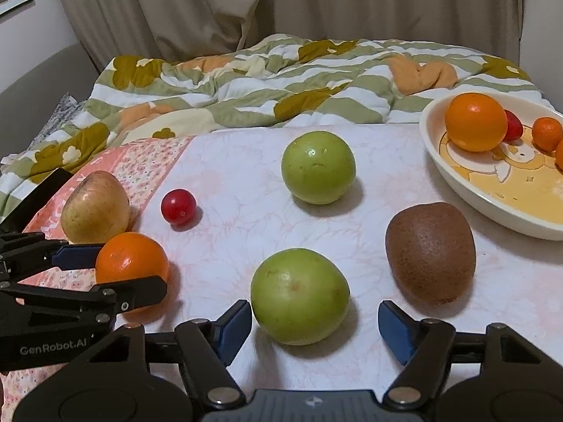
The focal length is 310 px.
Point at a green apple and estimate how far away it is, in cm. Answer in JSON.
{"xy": [300, 293], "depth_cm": 14.2}
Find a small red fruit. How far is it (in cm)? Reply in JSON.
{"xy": [515, 129], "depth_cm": 24.0}
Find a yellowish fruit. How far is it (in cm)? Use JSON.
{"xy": [96, 211], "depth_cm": 21.0}
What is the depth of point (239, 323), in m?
0.124
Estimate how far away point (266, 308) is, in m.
0.147
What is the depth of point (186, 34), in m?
1.114
